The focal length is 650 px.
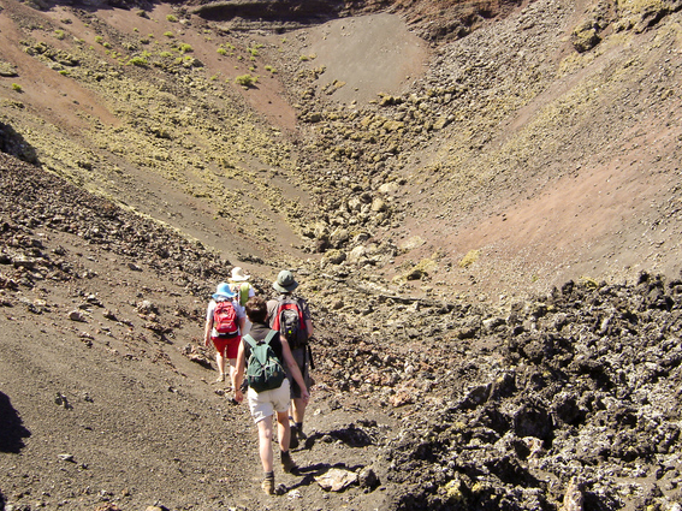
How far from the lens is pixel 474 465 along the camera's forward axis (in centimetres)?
550

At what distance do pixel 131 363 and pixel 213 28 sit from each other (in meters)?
42.4

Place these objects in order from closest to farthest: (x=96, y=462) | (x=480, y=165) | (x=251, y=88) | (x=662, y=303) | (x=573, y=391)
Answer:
(x=96, y=462) → (x=573, y=391) → (x=662, y=303) → (x=480, y=165) → (x=251, y=88)

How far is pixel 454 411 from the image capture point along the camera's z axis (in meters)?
7.15

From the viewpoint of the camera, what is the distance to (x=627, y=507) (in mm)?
5337

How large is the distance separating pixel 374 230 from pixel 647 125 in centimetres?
945

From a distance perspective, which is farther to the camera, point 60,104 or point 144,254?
point 60,104

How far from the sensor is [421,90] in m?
33.7

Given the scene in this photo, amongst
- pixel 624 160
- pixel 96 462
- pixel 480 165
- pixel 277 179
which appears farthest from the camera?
pixel 277 179

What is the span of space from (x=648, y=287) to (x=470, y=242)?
8965mm

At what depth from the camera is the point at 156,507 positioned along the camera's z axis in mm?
4570

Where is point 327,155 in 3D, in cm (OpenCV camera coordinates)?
(-66, -495, 3212)

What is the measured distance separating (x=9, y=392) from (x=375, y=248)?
17074mm

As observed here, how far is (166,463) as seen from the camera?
17.9 ft

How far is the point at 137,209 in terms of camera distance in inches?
779

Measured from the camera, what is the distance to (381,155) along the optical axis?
3006 cm

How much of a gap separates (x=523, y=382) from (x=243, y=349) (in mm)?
3998

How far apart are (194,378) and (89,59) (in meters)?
31.5

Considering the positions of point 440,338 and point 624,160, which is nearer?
point 440,338

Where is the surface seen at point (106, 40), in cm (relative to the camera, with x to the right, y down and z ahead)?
(-1393, -1279, 3791)

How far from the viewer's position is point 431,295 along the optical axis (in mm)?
17474

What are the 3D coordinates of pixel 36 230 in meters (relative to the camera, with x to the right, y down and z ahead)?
(-5.12, -0.43, 10.78)

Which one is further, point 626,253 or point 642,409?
point 626,253
